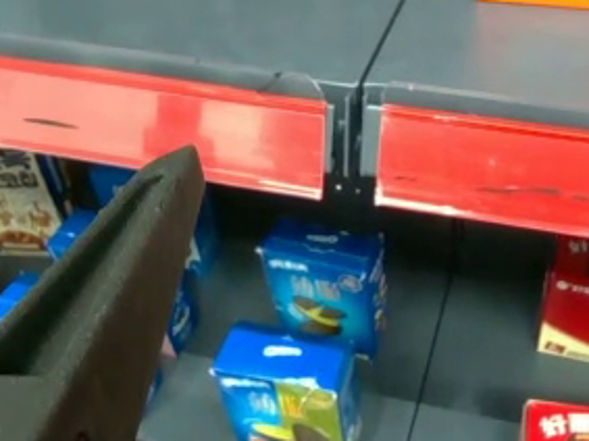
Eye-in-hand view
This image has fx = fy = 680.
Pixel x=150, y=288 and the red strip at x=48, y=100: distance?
24.1 cm.
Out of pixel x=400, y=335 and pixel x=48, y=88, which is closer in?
Pixel x=48, y=88.
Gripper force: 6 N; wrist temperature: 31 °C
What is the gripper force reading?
6 N
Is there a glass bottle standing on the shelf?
No, there is no glass bottle in view.
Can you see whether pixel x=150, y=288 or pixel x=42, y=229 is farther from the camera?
Pixel x=42, y=229.
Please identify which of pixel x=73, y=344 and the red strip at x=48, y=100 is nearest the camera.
Pixel x=73, y=344.
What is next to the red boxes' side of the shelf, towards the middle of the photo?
Two blue boxes with pictures of dark sandwich cookies stand there on the shelf.
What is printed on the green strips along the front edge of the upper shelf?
The strips are red, not green, and look mostly blank.
